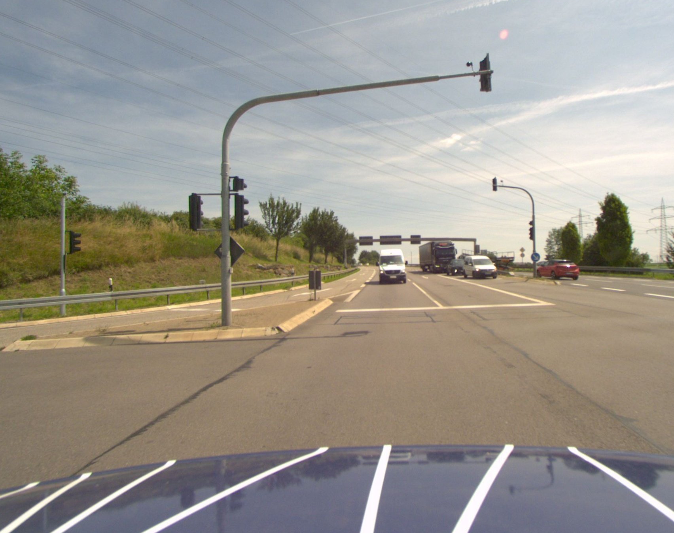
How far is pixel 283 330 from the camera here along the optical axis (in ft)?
28.5

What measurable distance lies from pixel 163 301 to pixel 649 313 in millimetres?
19911

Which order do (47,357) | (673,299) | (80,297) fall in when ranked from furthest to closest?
(80,297), (673,299), (47,357)

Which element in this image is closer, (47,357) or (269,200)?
(47,357)

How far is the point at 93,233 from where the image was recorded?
2235 cm

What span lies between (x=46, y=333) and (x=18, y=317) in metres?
3.80

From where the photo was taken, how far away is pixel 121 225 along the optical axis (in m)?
25.6

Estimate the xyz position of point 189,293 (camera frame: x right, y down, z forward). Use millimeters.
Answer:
(-6664, 1276, 17996)

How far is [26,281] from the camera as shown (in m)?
17.8

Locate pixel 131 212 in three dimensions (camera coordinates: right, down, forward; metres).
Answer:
(-14.05, -3.80, 27.69)

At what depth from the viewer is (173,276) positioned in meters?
21.7

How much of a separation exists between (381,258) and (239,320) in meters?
17.3

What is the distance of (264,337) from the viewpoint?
825cm

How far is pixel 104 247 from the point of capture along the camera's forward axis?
69.5 feet

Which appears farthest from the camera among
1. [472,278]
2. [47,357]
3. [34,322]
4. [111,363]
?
[472,278]

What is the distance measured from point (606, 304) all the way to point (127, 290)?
2071 cm

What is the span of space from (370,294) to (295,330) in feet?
32.3

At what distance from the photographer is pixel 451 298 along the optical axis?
15.1 meters

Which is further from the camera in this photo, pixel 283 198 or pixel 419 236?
pixel 419 236

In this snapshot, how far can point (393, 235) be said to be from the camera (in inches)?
3100

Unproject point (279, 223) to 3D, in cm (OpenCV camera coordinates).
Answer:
(-454, -359, 3125)

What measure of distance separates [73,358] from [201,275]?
52.2 ft
